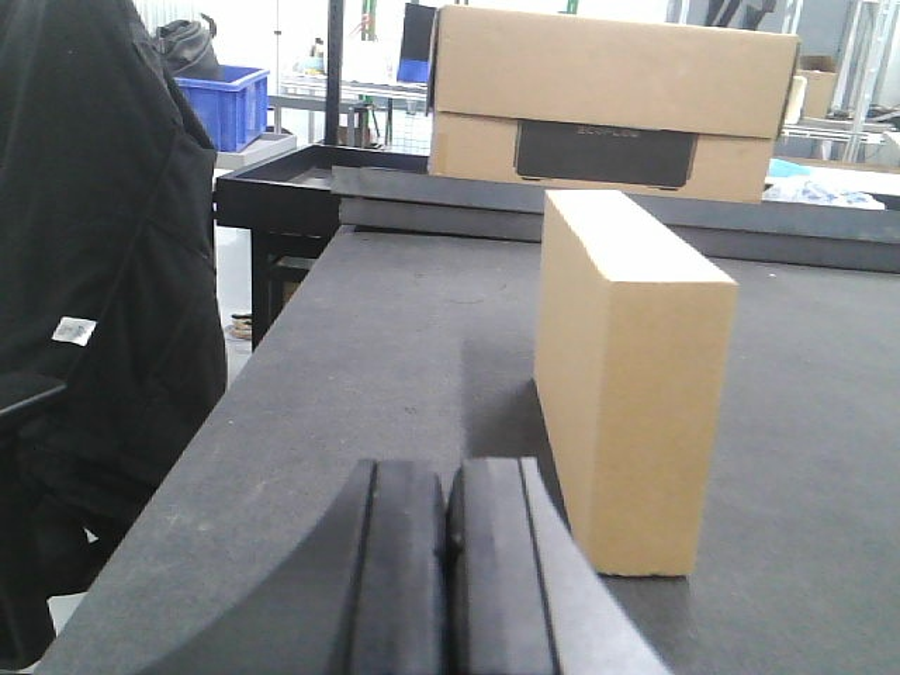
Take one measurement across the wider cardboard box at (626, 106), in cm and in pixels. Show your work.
Real size ≈ 46.8 cm
Edges: (432, 90), (779, 120)
Size in pixels = √((779 - 432)² + (120 - 90)²) = 348 px
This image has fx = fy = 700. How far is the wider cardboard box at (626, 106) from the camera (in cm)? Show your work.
Depth = focal length × real size / size in pixels = 700 × 46.8 / 348 = 94.1 cm
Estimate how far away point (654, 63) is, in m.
0.91
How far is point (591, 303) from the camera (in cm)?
33.5
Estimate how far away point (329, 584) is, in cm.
7.8
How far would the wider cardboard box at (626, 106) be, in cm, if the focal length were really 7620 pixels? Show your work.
Depth = focal length × real size / size in pixels = 7620 × 46.8 / 348 = 1024.8 cm
